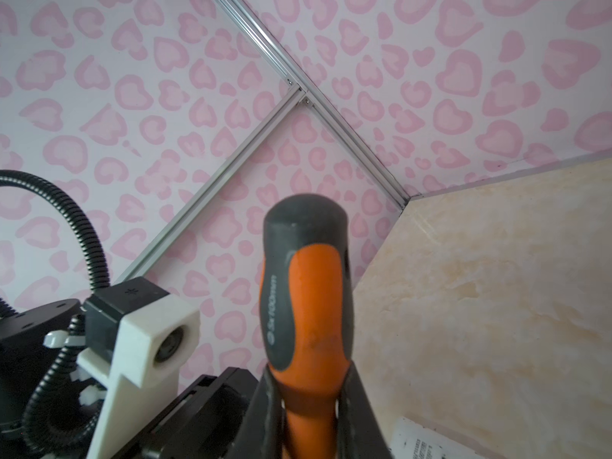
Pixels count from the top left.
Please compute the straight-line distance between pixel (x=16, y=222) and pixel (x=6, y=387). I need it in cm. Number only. 50.2
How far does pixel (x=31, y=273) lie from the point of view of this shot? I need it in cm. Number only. 47.7
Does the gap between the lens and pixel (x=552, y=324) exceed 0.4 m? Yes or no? No
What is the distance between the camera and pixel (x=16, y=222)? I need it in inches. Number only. 18.6
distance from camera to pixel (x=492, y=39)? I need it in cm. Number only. 36.3
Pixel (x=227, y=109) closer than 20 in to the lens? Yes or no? No
